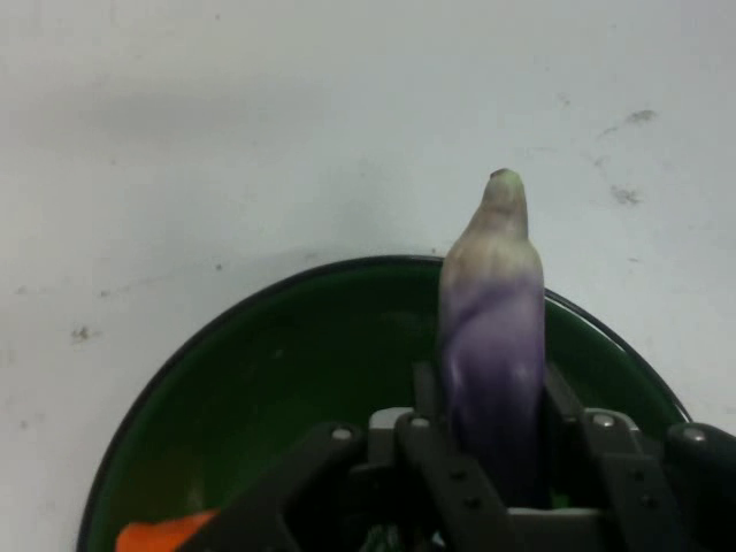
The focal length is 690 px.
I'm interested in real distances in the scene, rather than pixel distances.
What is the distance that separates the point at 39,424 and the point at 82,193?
0.320 ft

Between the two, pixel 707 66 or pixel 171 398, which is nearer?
pixel 171 398

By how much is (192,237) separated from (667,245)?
195 millimetres

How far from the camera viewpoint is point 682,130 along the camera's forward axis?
300 mm

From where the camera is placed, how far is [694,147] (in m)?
0.30

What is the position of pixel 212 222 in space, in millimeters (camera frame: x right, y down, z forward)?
(-66, -22, 294)

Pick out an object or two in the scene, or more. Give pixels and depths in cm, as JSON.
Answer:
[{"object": "purple eggplant", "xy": [492, 346], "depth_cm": 15.3}]

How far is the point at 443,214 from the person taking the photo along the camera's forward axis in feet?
0.96

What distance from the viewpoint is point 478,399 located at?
0.501 feet

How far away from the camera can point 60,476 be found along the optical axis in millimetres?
264

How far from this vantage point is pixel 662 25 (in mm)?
316

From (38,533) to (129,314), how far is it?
87 millimetres

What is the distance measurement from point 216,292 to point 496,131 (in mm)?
138

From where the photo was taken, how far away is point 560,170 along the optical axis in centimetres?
29.7

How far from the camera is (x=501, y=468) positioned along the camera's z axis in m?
0.15

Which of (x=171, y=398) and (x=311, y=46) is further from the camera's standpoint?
(x=311, y=46)

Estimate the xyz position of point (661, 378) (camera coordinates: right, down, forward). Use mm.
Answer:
(102, 36, 245)

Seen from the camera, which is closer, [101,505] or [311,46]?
[101,505]
